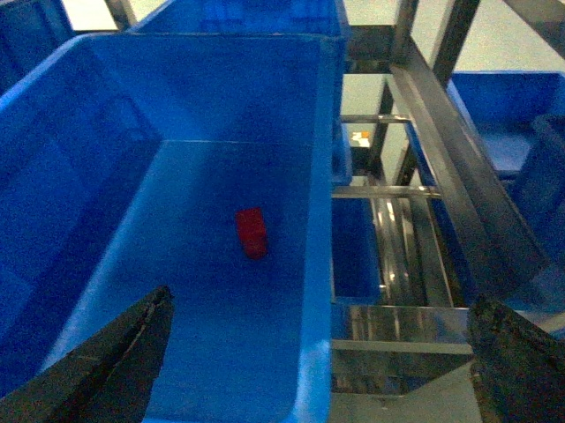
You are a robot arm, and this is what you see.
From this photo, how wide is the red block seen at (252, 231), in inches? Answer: approximately 1.2 inches
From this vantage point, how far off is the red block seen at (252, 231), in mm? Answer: approximately 395 millimeters
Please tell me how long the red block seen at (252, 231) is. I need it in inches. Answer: approximately 2.3 inches
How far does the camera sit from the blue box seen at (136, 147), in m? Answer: approximately 0.549 meters
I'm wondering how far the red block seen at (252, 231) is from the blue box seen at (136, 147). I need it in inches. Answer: approximately 11.0 inches
